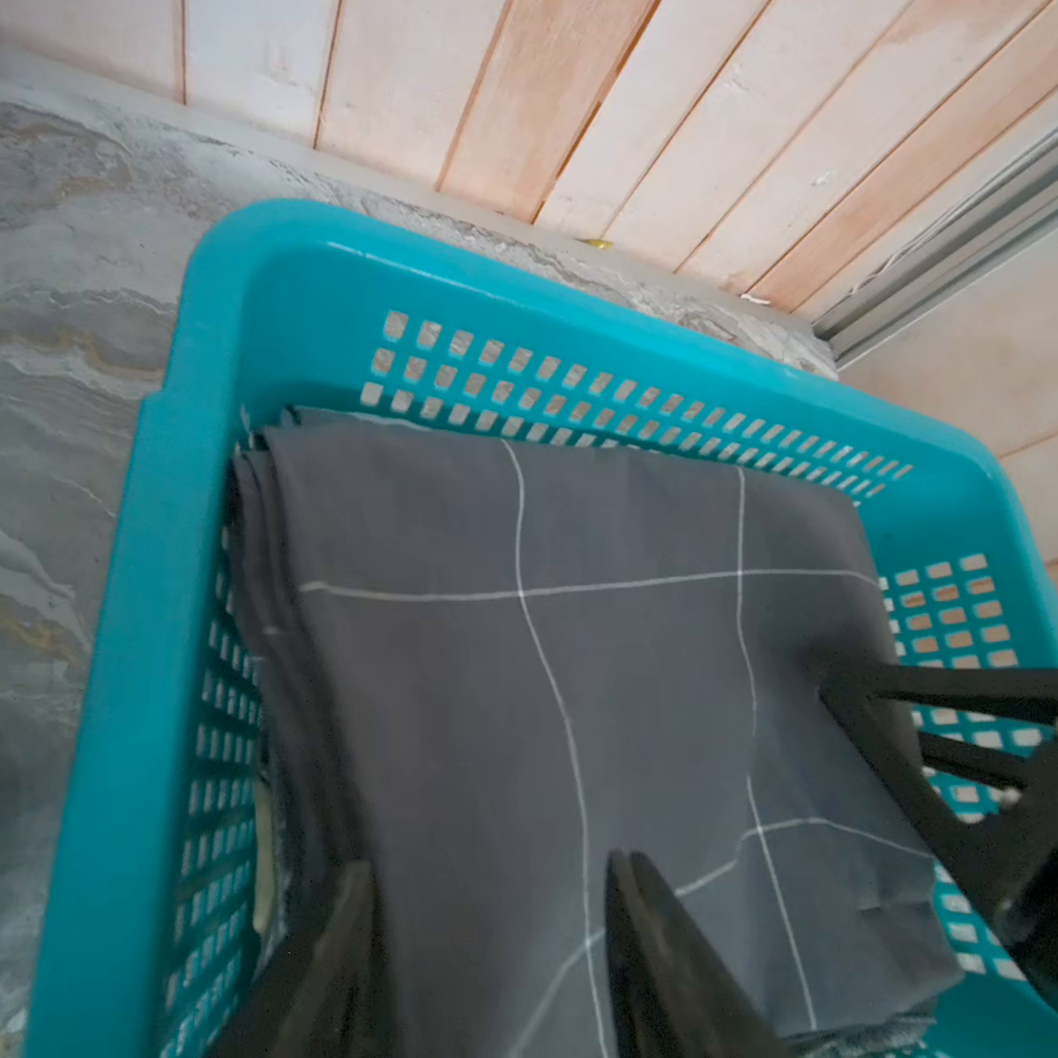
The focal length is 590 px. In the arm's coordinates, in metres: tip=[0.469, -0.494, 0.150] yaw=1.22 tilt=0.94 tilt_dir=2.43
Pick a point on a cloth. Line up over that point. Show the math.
Cloth: pixel (541, 629)
Where the gripper would land: (409, 852)
Gap right in the picture: about 0.038 m
Gap up in the picture: about 0.051 m
Picture right, in the arm's axes = (cos(yaw), sin(yaw)) = (cos(1.22), sin(1.22)) = (0.344, 0.939)
Picture up, in the arm's axes = (-sin(yaw), cos(yaw)) = (-0.939, 0.344)
Move = gap right * picture right + gap up * picture up = 0.038 * (0.344, 0.939) + 0.051 * (-0.939, 0.344) = (-0.035, 0.053) m
Goal = tip + move = (0.469, -0.494) + (-0.035, 0.053) = (0.434, -0.441) m
Length of the move = sqrt((-0.035)^2 + 0.053^2) = 0.064 m
Lined up before the move (within 0.02 m)? 0.064 >= 0.02, so no
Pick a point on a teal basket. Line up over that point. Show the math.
Teal basket: pixel (336, 310)
Where the gripper would land: (409, 852)
Gap right in the picture: about -0.029 m
Gap up in the picture: about 0.128 m
Picture right, in the arm's axes = (cos(yaw), sin(yaw)) = (cos(1.22), sin(1.22)) = (0.344, 0.939)
Picture up, in the arm's axes = (-sin(yaw), cos(yaw)) = (-0.939, 0.344)
Move = gap right * picture right + gap up * picture up = -0.029 * (0.344, 0.939) + 0.128 * (-0.939, 0.344) = (-0.130, 0.017) m
Goal = tip + move = (0.469, -0.494) + (-0.130, 0.017) = (0.339, -0.477) m
Length of the move = sqrt((-0.130)^2 + 0.017^2) = 0.131 m
Lined up before the move (within 0.02 m)? 0.131 >= 0.02, so no
